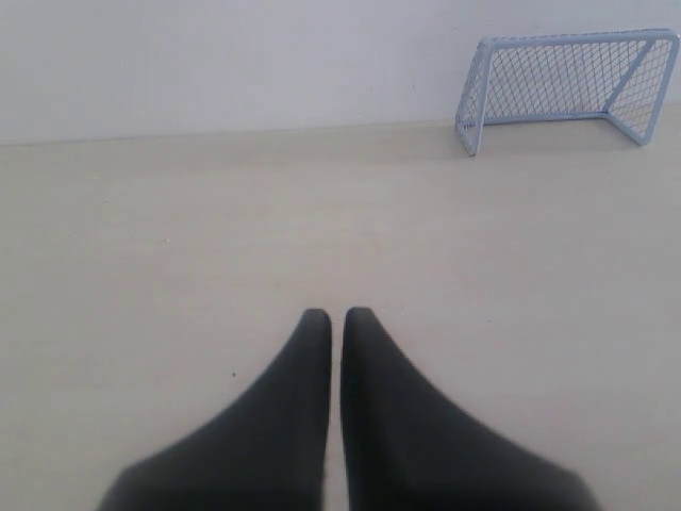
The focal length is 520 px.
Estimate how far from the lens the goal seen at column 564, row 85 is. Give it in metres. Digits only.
0.656
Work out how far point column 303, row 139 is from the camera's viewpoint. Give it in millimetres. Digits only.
674
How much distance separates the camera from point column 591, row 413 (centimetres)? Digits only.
31.2
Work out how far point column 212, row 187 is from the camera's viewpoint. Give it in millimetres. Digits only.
578
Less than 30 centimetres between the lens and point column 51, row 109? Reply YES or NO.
NO.
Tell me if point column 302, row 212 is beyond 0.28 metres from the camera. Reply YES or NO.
YES.
